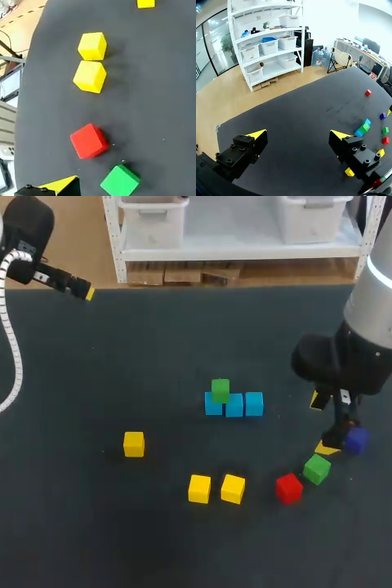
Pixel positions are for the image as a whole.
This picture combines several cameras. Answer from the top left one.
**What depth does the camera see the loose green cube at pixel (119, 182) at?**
Approx. 14.9cm

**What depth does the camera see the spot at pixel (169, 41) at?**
Approx. 22.1cm

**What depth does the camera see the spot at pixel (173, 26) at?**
Approx. 22.9cm

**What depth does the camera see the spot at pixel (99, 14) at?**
Approx. 28.6cm

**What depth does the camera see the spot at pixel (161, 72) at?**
Approx. 20.7cm

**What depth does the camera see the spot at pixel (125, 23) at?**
Approx. 25.8cm

